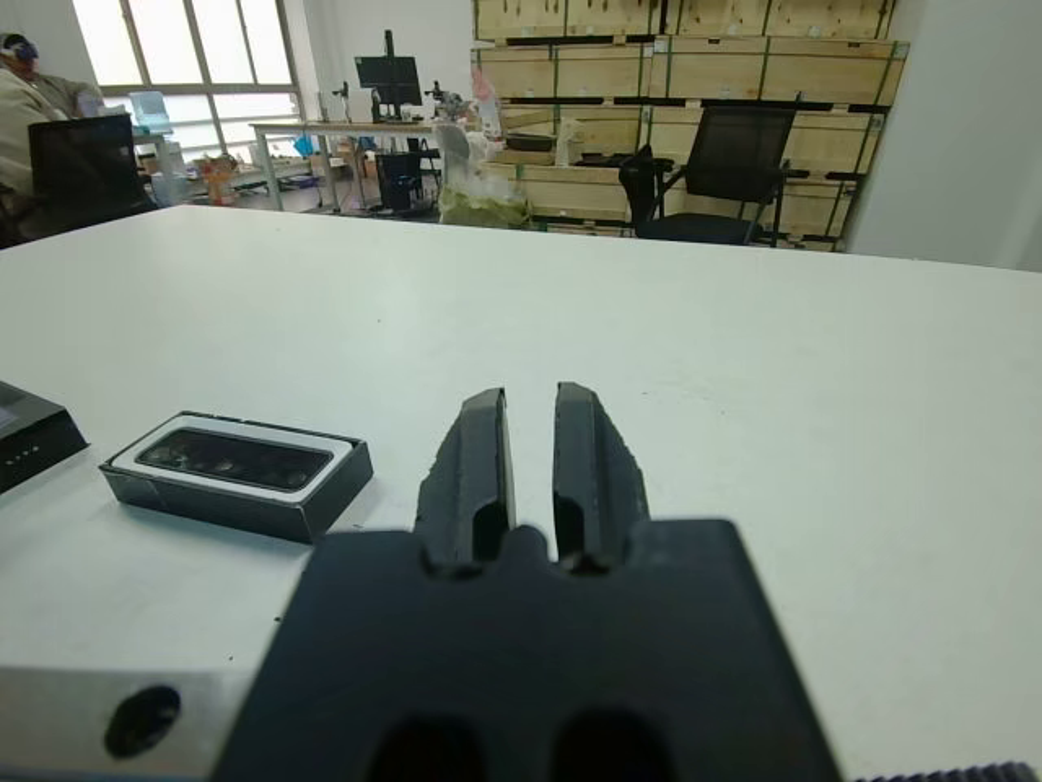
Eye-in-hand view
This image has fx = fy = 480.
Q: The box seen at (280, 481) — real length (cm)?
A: 11.0 centimeters
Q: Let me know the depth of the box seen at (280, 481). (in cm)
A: 20.5 centimeters
